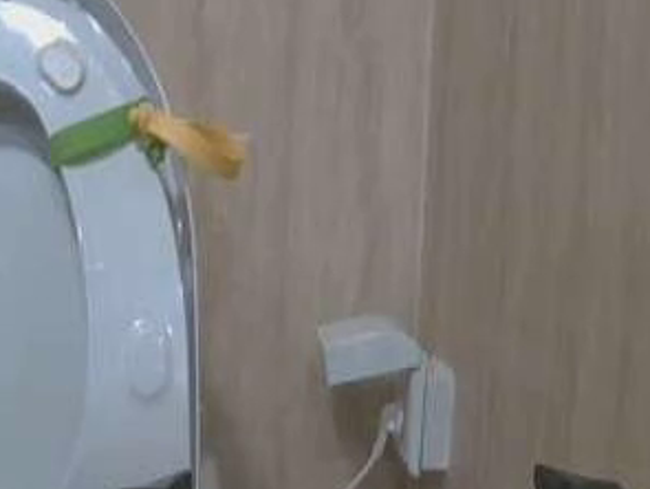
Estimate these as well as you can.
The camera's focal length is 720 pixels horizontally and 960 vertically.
What is the depth value of the yellow-green strap? Answer in a sentence. -> The camera's distance to the yellow-green strap comes out to 58.9 cm.
Locate the small white box and estimate the distance from the camera (cm). -> 435,417, 86.0 cm
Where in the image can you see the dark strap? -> This photo doesn't show any dark strap.
Tell me the distance from the camera to point 388,91. Tell me briefly. -> The scene depth at point 388,91 is 97.2 cm.
Could you tell me how far apart point 320,457 and point 455,421 really are? Tell me briefly. -> distance from point 320,457 to point 455,421 is roughly 22.7 cm
